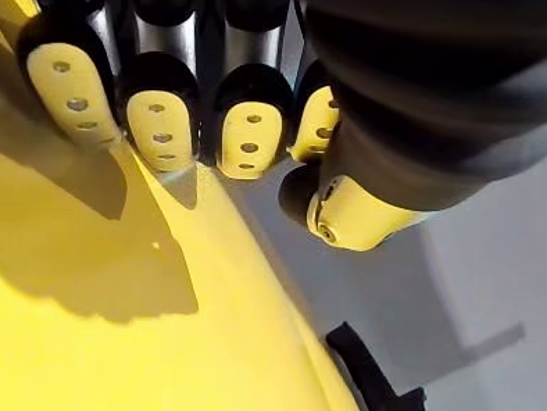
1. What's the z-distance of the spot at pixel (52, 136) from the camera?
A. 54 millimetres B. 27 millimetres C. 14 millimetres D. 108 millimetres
D.
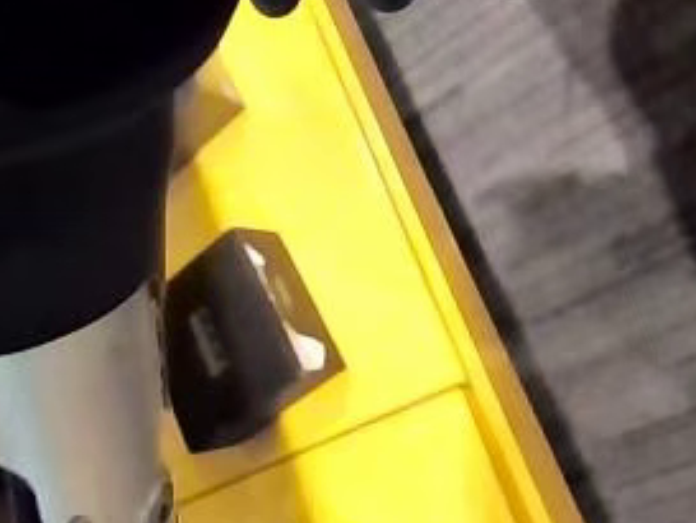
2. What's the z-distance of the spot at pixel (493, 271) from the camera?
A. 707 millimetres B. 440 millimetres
A.
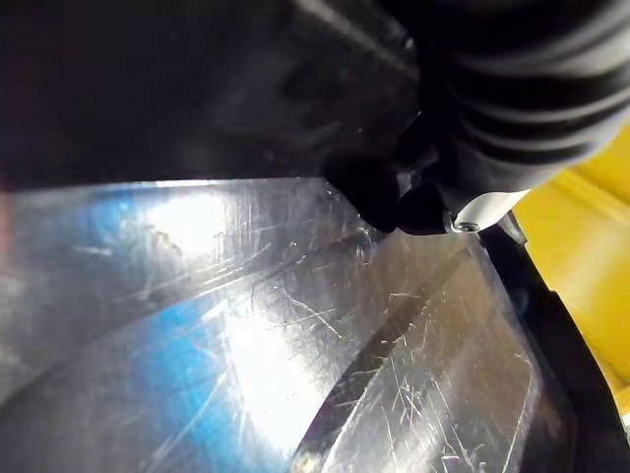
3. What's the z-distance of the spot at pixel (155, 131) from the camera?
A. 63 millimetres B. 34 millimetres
A.
